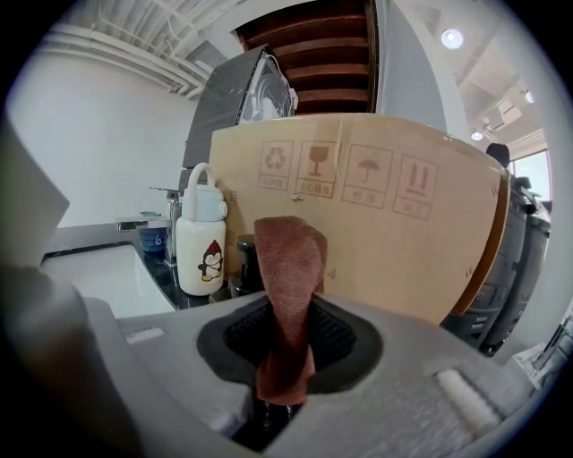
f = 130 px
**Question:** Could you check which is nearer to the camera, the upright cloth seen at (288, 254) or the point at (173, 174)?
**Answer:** The nearer one is the upright cloth seen at (288, 254).

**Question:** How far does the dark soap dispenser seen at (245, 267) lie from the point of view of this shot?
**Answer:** The dark soap dispenser seen at (245, 267) sits about 0.137m away.

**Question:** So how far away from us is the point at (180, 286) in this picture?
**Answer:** 0.200m.

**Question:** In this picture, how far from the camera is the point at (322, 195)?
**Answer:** The point at (322, 195) sits about 0.163m away.

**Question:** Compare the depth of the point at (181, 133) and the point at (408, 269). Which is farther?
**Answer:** I think the point at (181, 133).

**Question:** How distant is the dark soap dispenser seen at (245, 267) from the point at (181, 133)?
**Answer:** They're about 2.766m apart.

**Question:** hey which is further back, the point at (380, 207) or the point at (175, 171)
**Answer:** The farther one is the point at (175, 171).

